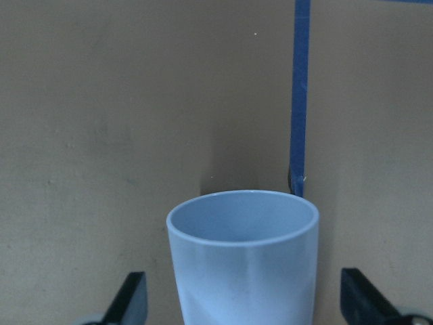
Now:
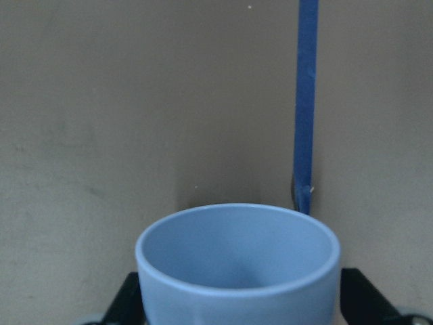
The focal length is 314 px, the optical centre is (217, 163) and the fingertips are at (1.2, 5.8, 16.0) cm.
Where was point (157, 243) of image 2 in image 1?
[181, 218]
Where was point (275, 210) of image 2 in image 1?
[272, 194]
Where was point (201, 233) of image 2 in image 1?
[216, 214]
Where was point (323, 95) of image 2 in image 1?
[313, 103]
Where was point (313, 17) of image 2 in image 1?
[305, 42]
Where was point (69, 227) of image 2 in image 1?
[108, 210]
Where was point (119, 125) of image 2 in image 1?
[151, 127]
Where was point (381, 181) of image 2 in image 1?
[360, 172]
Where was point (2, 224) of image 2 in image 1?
[53, 208]
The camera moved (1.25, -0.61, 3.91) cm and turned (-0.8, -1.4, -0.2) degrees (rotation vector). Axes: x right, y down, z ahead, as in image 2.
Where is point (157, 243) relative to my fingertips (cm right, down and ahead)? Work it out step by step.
Same point in image 1: (181, 218)
Lens distortion: small
With the camera's turn undone = (181, 218) rotated by (0.8, 1.4, 0.2) degrees = (189, 213)
Shift in x = 189 - 157 = 32 px
Pixels from centre = 189 - 217 = -28 px
Depth = (focal length * move right - pixels from centre * move ahead) / shift = (314 * 1.25 - (-28) * 3.91) / 32 = (392.5 - (-109.48)) / 32 = 501.98 / 32 = 15.7 cm
Right of the camera = (x - centre x) * depth / focal length = (157 - 217) * 15.7 / 314 = -3.0 cm
Down from the camera = (y - centre y) * depth / focal length = (243 - 163) * 15.7 / 314 = 4.0 cm
Offset = (right, down, depth) - fingertips = (-3.0, 4.0, 15.7) - (1.2, 5.8, 16.0) = (-4.2, -1.8, -0.3) cm
Between the fingers? no
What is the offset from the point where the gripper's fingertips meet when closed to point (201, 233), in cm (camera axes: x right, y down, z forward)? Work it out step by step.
Same point in image 1: (216, 214)
Lens distortion: small
With the camera's turn undone = (216, 214) rotated by (0.8, 1.4, 0.2) degrees = (223, 210)
Shift in y = 210 - 233 = -23 px
Pixels from centre = 210 - 163 = 47 px
Depth = (focal length * move down - pixels from centre * move ahead) / shift = (314 * (-0.61) - 47 * 3.91) / (-23) = (-191.54 - 183.77) / (-23) = -375.31 / (-23) = 16.3 cm
Right of the camera = (x - centre x) * depth / focal length = (201 - 217) * 16.3 / 314 = -0.8 cm
Down from the camera = (y - centre y) * depth / focal length = (233 - 163) * 16.3 / 314 = 3.6 cm
Offset = (right, down, depth) - fingertips = (-0.8, 3.6, 16.3) - (1.2, 5.8, 16.0) = (-2.0, -2.2, 0.3) cm
Between the fingers? no
